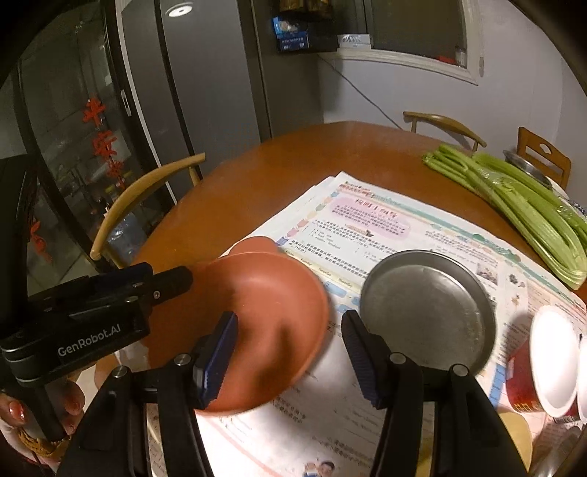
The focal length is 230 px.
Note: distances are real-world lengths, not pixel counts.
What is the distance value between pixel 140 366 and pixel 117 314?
0.137m

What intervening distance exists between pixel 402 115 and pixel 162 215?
6.096 ft

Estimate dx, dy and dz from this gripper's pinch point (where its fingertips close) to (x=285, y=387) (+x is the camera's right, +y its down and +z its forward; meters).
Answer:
(-0.005, 0.049, 0.001)

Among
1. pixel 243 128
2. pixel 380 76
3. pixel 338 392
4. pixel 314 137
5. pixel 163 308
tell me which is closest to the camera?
pixel 338 392

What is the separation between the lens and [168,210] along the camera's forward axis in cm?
158.3

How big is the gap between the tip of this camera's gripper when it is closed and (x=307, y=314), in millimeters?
45

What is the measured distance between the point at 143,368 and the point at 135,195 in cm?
57.1

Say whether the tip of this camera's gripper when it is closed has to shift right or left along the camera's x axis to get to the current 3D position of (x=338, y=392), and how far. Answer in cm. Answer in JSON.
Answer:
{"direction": "right", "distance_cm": 3.4}

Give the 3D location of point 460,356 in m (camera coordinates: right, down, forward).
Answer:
(0.146, 0.086, 0.139)

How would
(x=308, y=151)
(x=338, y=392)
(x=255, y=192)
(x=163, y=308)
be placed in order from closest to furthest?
1. (x=338, y=392)
2. (x=163, y=308)
3. (x=255, y=192)
4. (x=308, y=151)

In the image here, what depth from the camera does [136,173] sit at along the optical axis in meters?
1.269

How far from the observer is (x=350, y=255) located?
0.231m

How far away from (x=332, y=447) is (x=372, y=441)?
2.9cm

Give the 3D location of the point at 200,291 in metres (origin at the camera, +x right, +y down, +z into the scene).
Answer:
(-0.085, 0.033, 0.198)

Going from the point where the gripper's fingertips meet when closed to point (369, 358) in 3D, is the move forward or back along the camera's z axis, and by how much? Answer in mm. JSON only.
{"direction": "back", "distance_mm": 52}

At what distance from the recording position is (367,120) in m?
1.111

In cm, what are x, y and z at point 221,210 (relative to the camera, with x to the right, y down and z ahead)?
(-10.2, -6.8, 31.2)

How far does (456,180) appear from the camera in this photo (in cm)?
31.8

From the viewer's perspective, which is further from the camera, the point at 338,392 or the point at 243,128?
the point at 243,128

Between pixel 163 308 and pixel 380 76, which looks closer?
pixel 163 308

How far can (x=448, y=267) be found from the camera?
191mm

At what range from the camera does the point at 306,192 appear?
319 mm

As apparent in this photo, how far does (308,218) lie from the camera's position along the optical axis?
278mm

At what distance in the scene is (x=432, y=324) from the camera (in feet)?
0.543

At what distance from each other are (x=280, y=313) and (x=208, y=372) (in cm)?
11.6

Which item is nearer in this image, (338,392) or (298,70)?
(338,392)

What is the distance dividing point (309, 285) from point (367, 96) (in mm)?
1308
